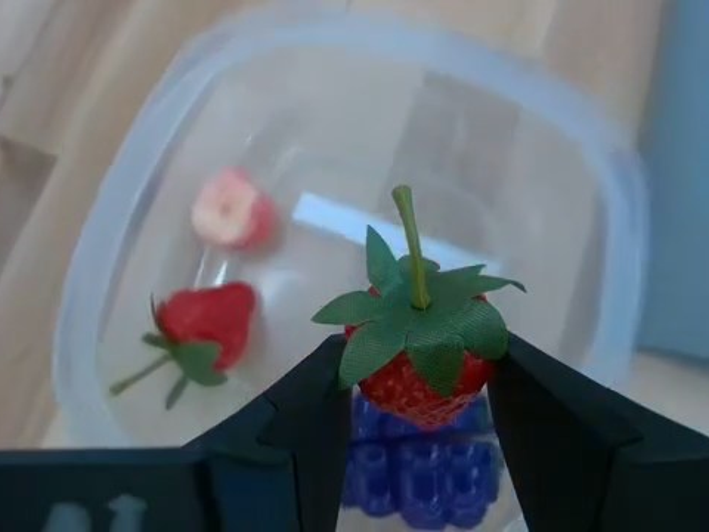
> Estimate the distance that separates the red strawberry @ (417, 355) and the spot at (61, 430). Tell me briefly.
Around 16.1 centimeters.
> Estimate the distance that separates the spot at (641, 325) and the spot at (273, 309). Tell me briefly.
Around 13.9 centimeters.
> Estimate the distance that separates the spot at (182, 148) and the spot at (669, 124). Tell me briefly.
Around 20.4 centimeters.
> Estimate the distance that separates the spot at (374, 475) and the spot at (204, 130). Tell me briefly.
Around 15.2 centimeters.
> Which sits in front relative to the camera, the red strawberry @ (417, 355) or the spot at (204, 130)? Tell me briefly.
The red strawberry @ (417, 355), I think.
> If I'm looking through this camera, how far away is the spot at (641, 325)? Tell me briefly.
Around 17.2 centimeters.
> Is the spot at (374, 475) further away from the camera than the spot at (61, 430)? True or false?
False
